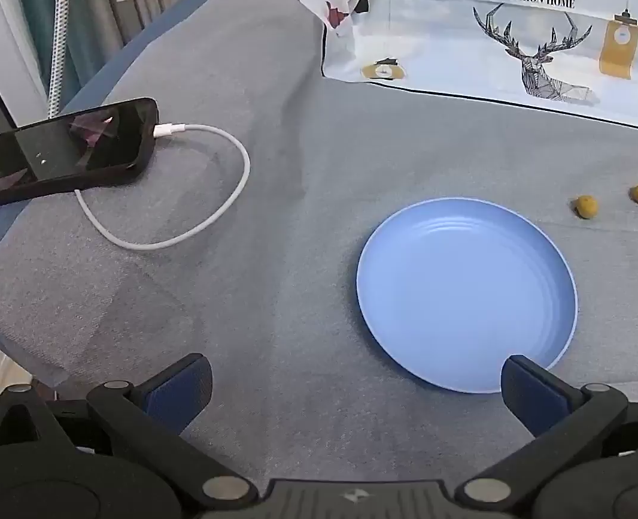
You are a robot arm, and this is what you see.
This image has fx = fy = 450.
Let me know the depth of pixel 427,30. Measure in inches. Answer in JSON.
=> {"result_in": 24.3}
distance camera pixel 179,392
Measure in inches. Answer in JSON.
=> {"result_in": 4.6}
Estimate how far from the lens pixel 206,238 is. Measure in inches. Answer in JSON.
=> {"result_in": 12.5}
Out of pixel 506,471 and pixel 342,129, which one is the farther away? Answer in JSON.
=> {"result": "pixel 342,129"}
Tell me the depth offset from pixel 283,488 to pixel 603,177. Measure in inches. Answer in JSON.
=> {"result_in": 15.4}
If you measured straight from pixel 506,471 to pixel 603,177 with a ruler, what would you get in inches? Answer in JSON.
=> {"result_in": 20.4}
